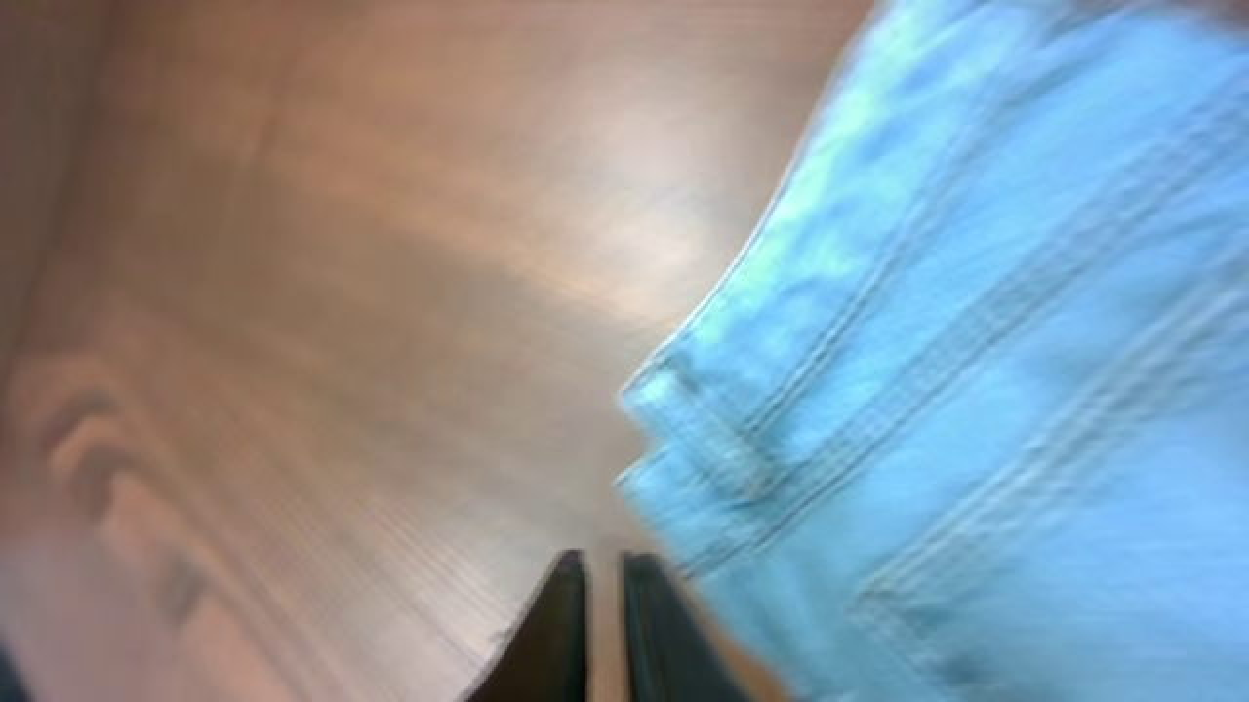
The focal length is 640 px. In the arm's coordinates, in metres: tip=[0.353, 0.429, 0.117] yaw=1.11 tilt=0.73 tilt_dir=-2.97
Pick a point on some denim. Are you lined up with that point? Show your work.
Denim: at (933, 488)
Where the gripper would land if it went straight down: (793, 510)
Error right in the picture ≈ 0.039 m
Error up in the picture ≈ 0.008 m
Picture right, in the arm's axes = (cos(yaw), sin(yaw)) = (cos(1.11), sin(1.11)) = (0.445, 0.896)
Picture up, in the arm's axes = (-sin(yaw), cos(yaw)) = (-0.896, 0.445)
Move = error right × picture right + error up × picture up = 0.039 × (0.445, 0.896) + 0.008 × (-0.896, 0.445) = (0.010, 0.039) m
New position = tip + move = (0.353, 0.429) + (0.010, 0.039) = (0.363, 0.468) m
Distance to move = √(0.010² + 0.039²) = 0.040 m
Lined up (within 0.02 m)? 0.040 ≥ 0.02, so no
